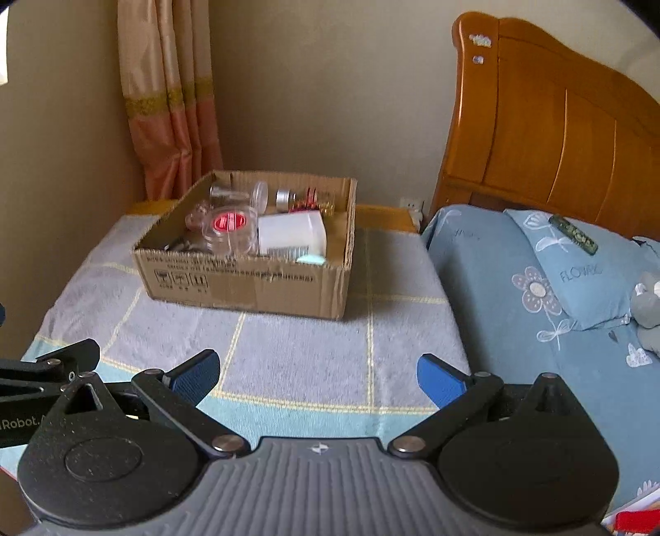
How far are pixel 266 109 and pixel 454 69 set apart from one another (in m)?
0.62

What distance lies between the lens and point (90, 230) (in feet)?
2.02

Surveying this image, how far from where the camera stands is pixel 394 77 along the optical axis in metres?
0.77

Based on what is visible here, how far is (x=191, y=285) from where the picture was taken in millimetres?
332

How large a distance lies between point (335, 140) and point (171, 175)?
0.53m

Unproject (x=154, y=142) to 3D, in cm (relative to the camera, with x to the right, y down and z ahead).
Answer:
(-43.6, -37.1, 66.4)

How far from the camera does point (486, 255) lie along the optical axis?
647 millimetres

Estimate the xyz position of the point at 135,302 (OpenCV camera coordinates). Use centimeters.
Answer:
(-24.2, 2.5, 35.2)

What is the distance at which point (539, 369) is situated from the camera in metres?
0.42

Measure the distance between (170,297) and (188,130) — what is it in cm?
54.6

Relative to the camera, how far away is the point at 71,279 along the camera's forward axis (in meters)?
0.37

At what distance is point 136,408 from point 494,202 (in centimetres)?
96.1

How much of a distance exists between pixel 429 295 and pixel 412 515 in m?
0.38

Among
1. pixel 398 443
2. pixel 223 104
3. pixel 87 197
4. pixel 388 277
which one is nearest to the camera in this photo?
pixel 398 443

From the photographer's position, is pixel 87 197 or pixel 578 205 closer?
pixel 87 197

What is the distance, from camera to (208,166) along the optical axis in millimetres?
821

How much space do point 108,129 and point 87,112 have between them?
95 mm

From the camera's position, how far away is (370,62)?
29.57 inches

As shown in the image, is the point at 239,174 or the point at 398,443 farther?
the point at 239,174

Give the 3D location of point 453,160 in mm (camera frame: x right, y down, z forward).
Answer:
(370, -337, 743)

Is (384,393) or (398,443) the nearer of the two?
(398,443)

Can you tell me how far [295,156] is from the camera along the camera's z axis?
3.261 feet

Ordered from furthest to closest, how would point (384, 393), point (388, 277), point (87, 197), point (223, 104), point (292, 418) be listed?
point (223, 104) > point (87, 197) > point (388, 277) > point (384, 393) > point (292, 418)
